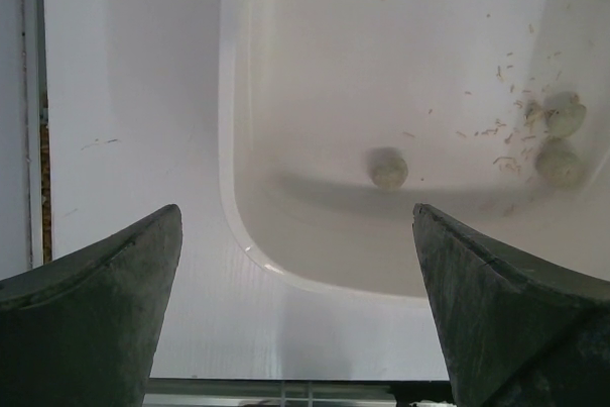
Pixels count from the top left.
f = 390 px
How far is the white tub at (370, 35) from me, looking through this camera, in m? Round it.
0.31
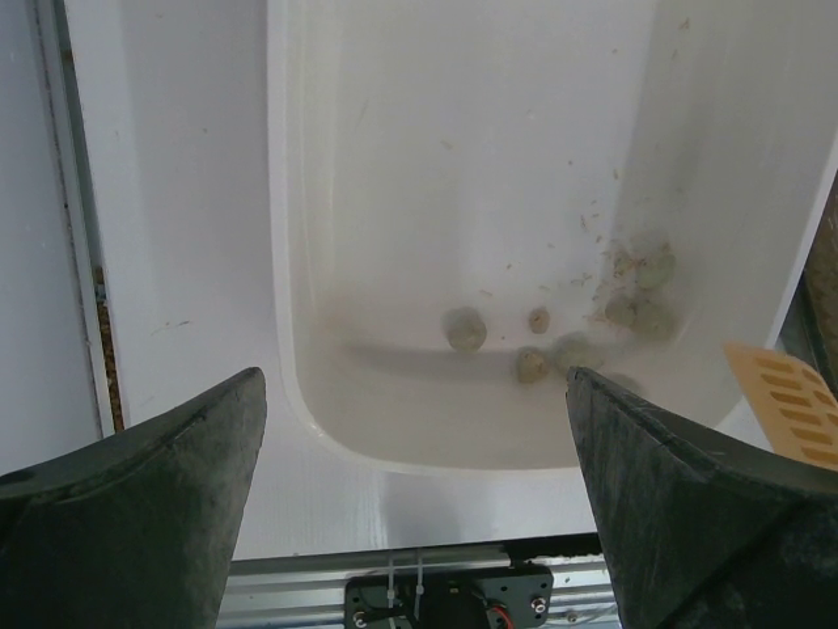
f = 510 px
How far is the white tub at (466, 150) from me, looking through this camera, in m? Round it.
0.36
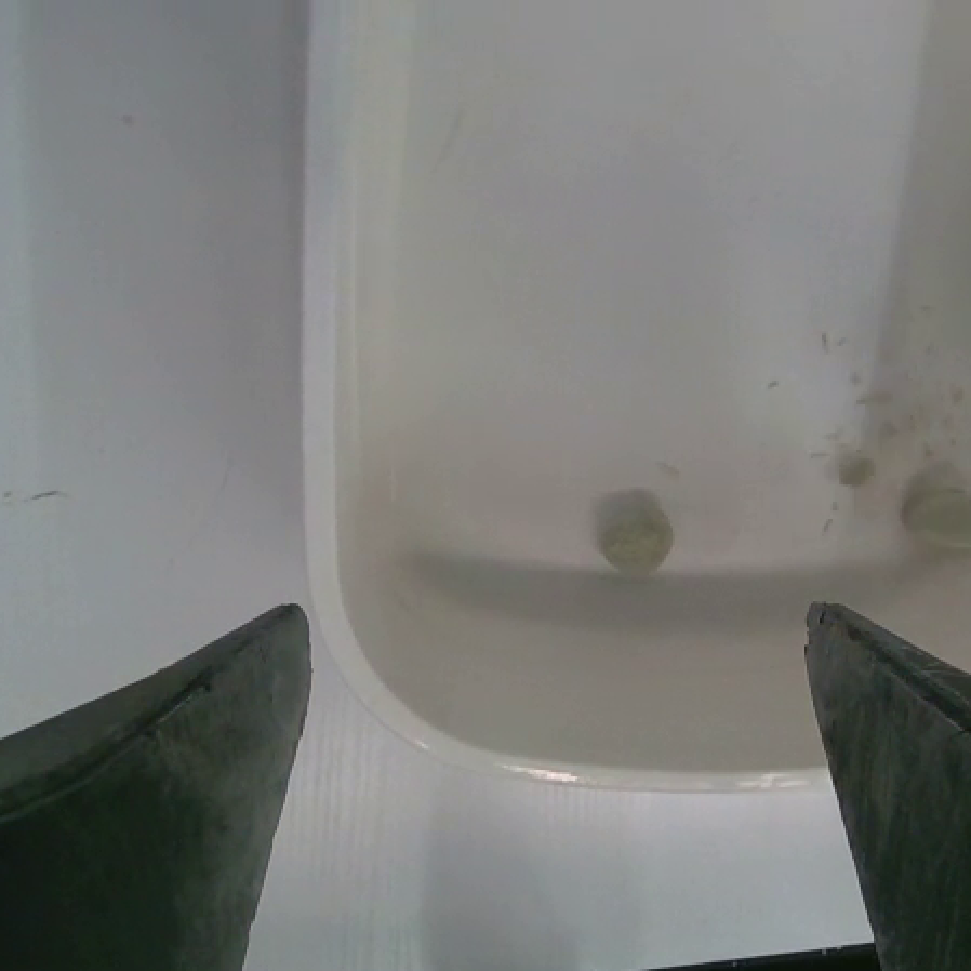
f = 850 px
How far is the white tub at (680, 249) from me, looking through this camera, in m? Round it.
0.35
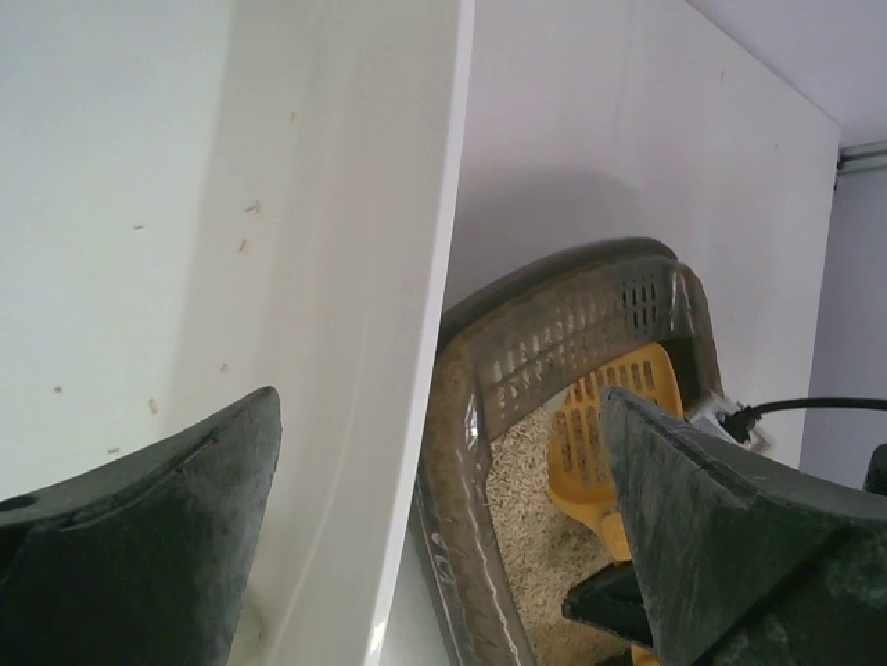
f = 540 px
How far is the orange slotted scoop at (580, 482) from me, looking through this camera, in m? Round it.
0.36
